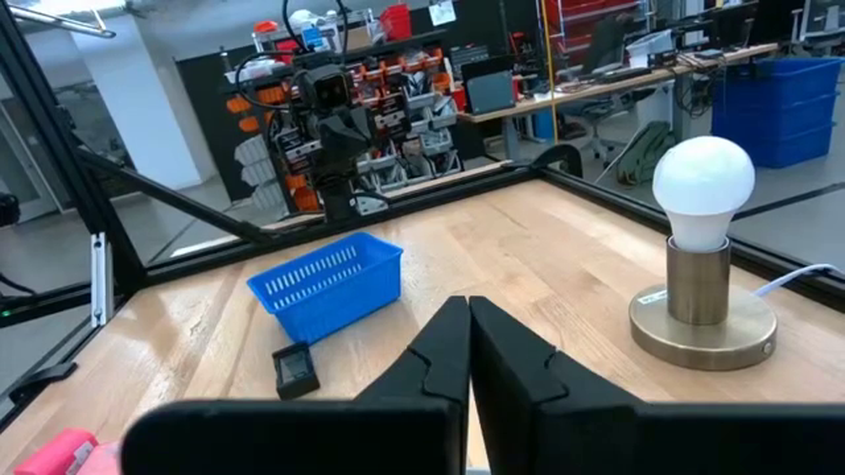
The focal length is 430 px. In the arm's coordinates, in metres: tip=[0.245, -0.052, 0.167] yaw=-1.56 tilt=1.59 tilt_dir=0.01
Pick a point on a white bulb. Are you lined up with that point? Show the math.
White bulb: pixel (704, 185)
Where the gripper would land if it went straight down: below the image
Offset right in the image ~ 0.162 m
Offset up in the image ~ 0.171 m
Image right, in the arm's axes = (cos(yaw), sin(yaw)) = (cos(-1.56), sin(-1.56)) = (0.011, -1.000)
Image up, in the arm's axes = (-sin(yaw), cos(yaw)) = (1.000, 0.011)
Move = offset right * image right + offset up * image up = 0.162 * (0.011, -1.000) + 0.171 * (1.000, 0.011) = (0.173, -0.160) m
Target = tip + move = (0.245, -0.052) + (0.173, -0.160) = (0.418, -0.212) m
Distance to move = sqrt(0.173**2 + (-0.160)**2) = 0.236 m
Lined up (within 0.02 m)? 0.236 >= 0.02, so no
